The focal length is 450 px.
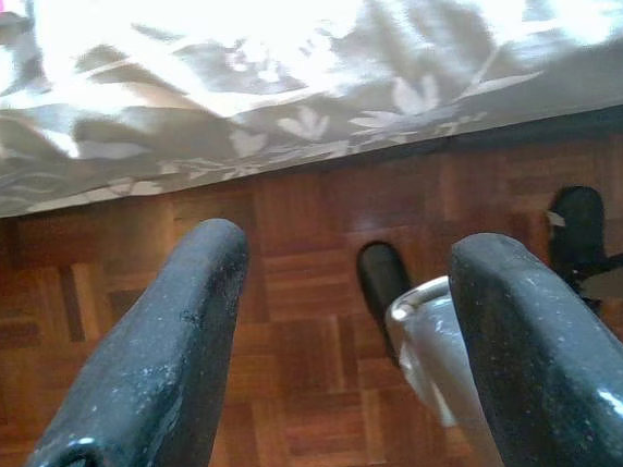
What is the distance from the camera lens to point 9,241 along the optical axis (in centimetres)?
72.1

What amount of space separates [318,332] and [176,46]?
0.549m

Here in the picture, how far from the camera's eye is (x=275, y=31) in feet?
0.766

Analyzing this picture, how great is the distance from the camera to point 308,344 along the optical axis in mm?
712

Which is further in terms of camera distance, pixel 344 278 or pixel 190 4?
pixel 344 278

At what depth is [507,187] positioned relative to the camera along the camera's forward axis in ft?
2.158

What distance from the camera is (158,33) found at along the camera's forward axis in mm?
231

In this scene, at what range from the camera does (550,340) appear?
0.205ft

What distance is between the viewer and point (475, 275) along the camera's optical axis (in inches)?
3.50

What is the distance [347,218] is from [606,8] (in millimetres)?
478

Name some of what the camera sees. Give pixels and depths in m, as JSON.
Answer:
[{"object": "parquet floor", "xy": [313, 402], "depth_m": 0.725}]

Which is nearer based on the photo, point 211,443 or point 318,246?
point 211,443

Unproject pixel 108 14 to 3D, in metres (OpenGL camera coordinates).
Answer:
(-0.108, 0.117, -0.228)

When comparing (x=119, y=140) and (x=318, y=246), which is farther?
(x=318, y=246)

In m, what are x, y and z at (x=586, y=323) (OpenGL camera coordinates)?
(0.041, -0.013, -0.064)

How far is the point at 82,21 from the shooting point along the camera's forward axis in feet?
0.754

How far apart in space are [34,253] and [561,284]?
2.691ft

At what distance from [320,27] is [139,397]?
0.222 metres
